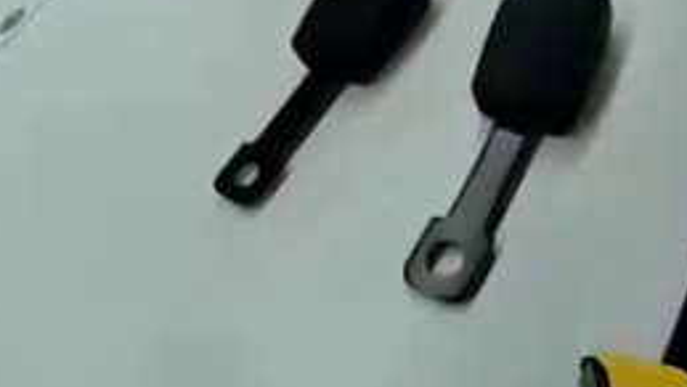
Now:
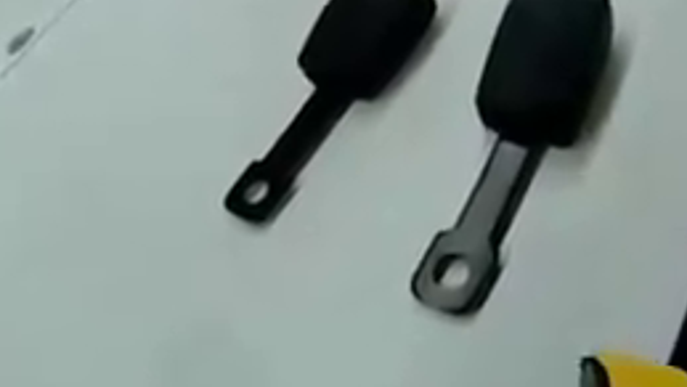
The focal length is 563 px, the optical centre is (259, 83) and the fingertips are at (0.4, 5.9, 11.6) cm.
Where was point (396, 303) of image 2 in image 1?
[388, 291]
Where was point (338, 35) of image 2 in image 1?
[332, 19]
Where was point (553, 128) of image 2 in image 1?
[549, 116]
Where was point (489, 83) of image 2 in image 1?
[485, 70]
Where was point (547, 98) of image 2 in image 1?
[545, 86]
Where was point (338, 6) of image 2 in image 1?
out of view
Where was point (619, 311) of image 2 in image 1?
[613, 302]
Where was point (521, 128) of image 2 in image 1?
[517, 116]
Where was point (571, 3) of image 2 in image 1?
out of view
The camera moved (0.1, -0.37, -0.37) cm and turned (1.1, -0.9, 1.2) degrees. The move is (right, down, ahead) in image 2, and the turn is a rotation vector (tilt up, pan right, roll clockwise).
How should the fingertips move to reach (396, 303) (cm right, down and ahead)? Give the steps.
In image 1: (388, 291)
Lens distortion: too large to triangulate
Estimated depth: about 20.5 cm
Right of the camera: about 5.4 cm
Down from the camera: about 8.6 cm
Offset = (right, down, depth) - fingertips = (5.4, 8.6, 20.5) - (0.4, 5.9, 11.6) = (5.0, 2.7, 8.9) cm
Would the fingertips close on that exact spot? no
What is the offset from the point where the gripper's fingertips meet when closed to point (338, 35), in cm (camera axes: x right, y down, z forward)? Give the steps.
In image 1: (332, 19)
Lens distortion: small
Corrected for the turn = (332, 19) rotated by (-1.1, 0.9, -1.2) degrees = (340, 28)
Parallax in y = 28 - 35 = -7 px, too small to triangulate
Estimated depth: about 28.9 cm
Right of the camera = (x - centre x) * depth / focal length = (338 - 259) * 28.9 / 563 = 4.1 cm
Down from the camera = (y - centre y) * depth / focal length = (35 - 83) * 28.9 / 563 = -2.5 cm
Offset = (right, down, depth) - fingertips = (4.1, -2.5, 28.9) - (0.4, 5.9, 11.6) = (3.7, -8.4, 17.3) cm
Would the fingertips close on that exact spot? no
